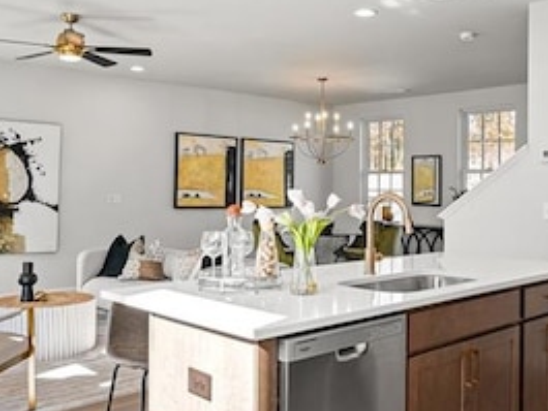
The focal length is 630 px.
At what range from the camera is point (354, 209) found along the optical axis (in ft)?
8.98

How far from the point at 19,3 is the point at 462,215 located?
12.1 ft

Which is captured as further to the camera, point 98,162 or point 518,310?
point 98,162

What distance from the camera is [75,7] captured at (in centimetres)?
481

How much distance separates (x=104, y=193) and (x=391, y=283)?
551 cm

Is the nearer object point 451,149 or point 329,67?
point 329,67

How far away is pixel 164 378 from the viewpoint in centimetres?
220

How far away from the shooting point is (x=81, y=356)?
4837mm

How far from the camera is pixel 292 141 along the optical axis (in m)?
9.52

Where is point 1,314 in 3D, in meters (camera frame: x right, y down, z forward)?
(-1.84, 0.74, 4.49)

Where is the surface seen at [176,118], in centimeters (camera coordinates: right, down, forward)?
(-123, -113, 826)

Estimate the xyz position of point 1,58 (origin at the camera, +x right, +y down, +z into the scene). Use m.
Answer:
(-2.82, -1.54, 6.76)

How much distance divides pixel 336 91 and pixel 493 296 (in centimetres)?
625

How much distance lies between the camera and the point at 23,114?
7.05 metres

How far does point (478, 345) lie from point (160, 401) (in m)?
1.28

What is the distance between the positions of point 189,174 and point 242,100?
1346 mm

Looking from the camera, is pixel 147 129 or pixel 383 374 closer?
pixel 383 374

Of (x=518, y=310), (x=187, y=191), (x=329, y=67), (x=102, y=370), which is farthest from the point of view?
(x=187, y=191)

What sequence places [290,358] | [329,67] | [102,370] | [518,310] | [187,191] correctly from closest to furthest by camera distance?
[290,358] < [518,310] < [102,370] < [329,67] < [187,191]

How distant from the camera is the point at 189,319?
2.04 metres

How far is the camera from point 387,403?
86.3 inches

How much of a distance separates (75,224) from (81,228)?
0.09m

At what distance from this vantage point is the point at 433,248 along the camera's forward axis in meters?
8.26
